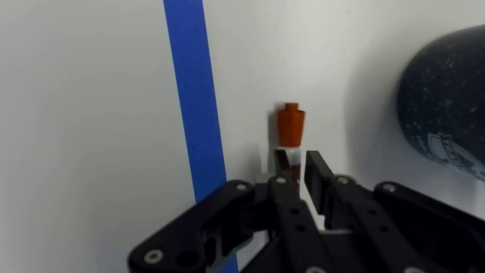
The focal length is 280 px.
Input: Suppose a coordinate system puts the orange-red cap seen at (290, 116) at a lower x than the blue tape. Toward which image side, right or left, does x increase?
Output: left
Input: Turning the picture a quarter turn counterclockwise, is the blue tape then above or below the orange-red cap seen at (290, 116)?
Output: below
